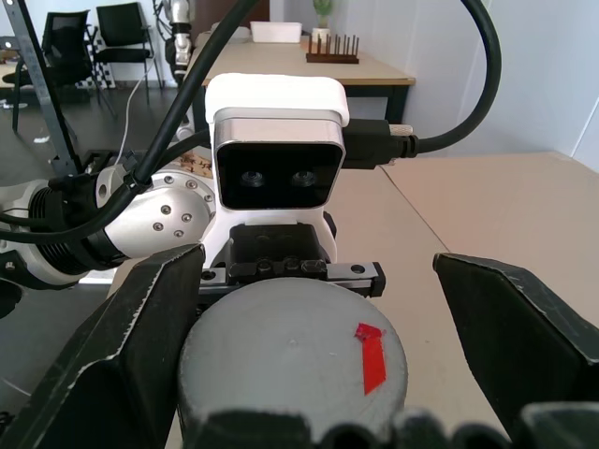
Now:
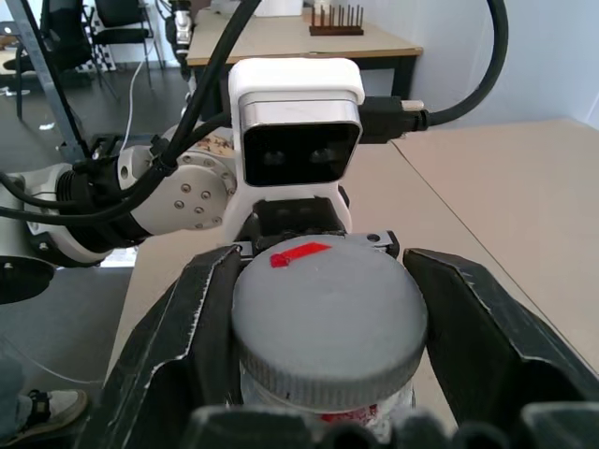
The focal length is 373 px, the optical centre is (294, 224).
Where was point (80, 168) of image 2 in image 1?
[56, 185]
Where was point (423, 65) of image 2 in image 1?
[415, 95]
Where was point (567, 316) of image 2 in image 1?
hidden
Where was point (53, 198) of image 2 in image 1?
[25, 215]
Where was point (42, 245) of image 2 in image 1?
[8, 264]
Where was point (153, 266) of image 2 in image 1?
hidden
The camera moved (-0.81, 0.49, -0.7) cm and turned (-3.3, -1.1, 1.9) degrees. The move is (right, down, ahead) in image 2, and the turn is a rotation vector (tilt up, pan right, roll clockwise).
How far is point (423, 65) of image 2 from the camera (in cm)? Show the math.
Match in image 1: (415, 95)
Lens distortion: small
Corrected for the turn = (415, 95) rotated by (3.3, 1.1, -1.9) degrees = (421, 65)
Parallax in x = 421 − 423 = -2 px, too small to triangulate
Estimated depth ≈ 108.6 cm
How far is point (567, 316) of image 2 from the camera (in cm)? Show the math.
Match in image 1: hidden, so can't triangulate
Estimated depth ≈ 35.1 cm
